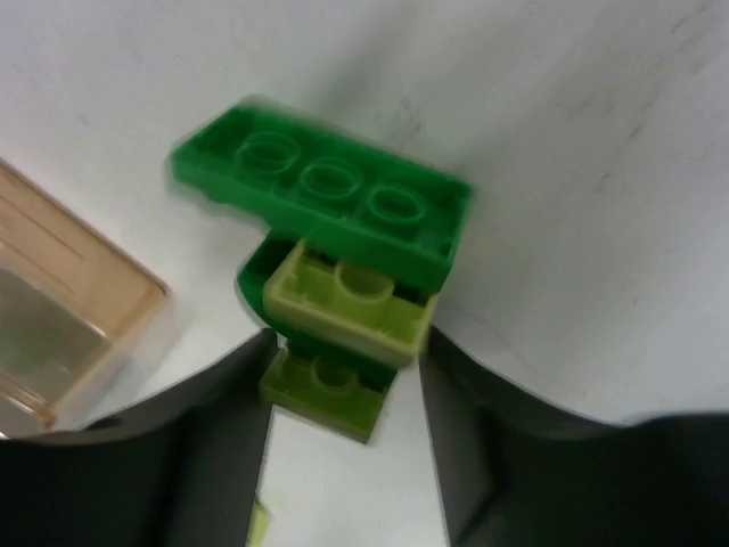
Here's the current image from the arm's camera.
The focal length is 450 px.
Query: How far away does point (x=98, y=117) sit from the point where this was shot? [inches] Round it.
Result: approx. 6 in
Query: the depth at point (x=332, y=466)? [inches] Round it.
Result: approx. 10 in
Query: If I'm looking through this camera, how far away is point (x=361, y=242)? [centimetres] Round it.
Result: approx. 9 cm
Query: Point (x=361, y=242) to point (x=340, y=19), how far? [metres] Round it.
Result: approx. 0.05 m
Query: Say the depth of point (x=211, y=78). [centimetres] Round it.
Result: approx. 12 cm
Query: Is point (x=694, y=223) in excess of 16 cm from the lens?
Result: no
